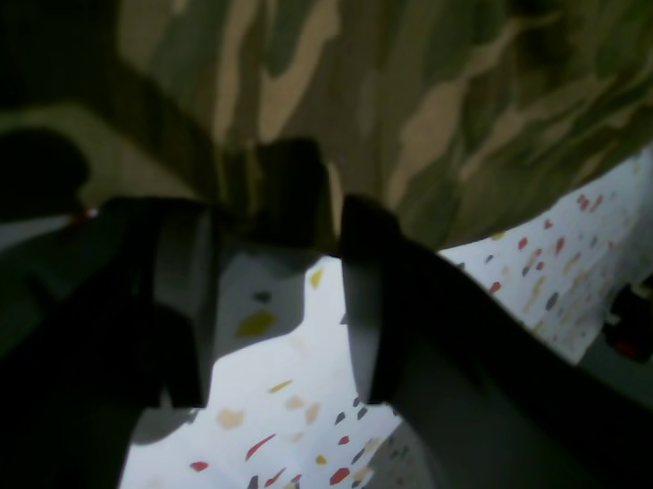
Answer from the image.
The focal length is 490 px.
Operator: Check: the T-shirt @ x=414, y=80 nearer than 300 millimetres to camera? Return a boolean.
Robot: True
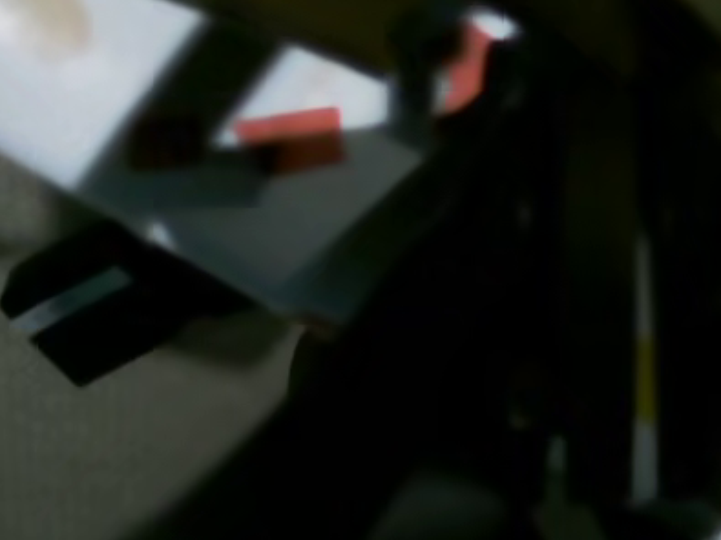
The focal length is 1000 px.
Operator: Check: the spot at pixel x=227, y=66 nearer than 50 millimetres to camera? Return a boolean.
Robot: False
